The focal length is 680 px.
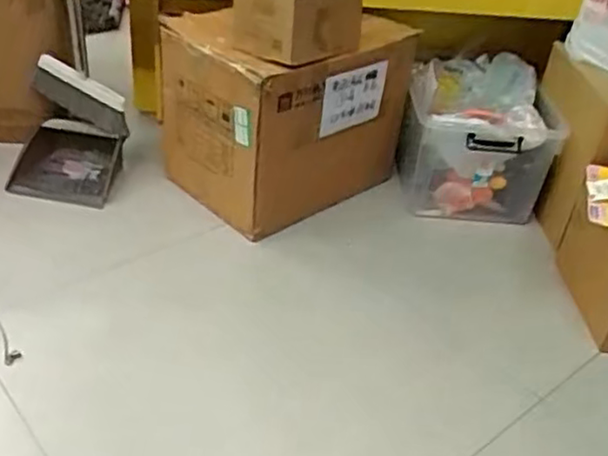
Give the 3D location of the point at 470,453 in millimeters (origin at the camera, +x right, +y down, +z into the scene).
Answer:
(277, 377, 1142)

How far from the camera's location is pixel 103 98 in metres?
1.611

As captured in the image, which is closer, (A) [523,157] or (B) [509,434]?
(B) [509,434]

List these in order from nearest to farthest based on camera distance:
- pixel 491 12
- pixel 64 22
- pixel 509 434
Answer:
pixel 509 434, pixel 64 22, pixel 491 12

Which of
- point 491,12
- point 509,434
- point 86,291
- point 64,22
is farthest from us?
point 491,12

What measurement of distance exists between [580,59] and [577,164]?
0.275 meters

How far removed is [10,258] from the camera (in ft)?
4.665

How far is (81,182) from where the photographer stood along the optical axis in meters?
1.612

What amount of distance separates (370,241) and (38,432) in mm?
861

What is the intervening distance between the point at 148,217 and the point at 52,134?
35.0 centimetres

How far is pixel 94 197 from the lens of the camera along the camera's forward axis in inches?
63.00

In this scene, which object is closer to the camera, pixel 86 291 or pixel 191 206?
pixel 86 291

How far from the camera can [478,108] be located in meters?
1.607

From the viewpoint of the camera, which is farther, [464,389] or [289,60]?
[289,60]

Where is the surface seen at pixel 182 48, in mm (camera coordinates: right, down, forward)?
(-270, -398, 1492)

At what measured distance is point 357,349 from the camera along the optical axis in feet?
4.292

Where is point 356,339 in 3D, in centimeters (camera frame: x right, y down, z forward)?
(10.1, 21.8, 132.5)

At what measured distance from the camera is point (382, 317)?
4.566 ft

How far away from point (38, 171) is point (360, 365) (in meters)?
0.953

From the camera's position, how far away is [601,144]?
1.550 m

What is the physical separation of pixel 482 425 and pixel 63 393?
2.421 ft

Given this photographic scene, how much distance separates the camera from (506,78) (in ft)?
5.964

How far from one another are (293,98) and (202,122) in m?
0.228
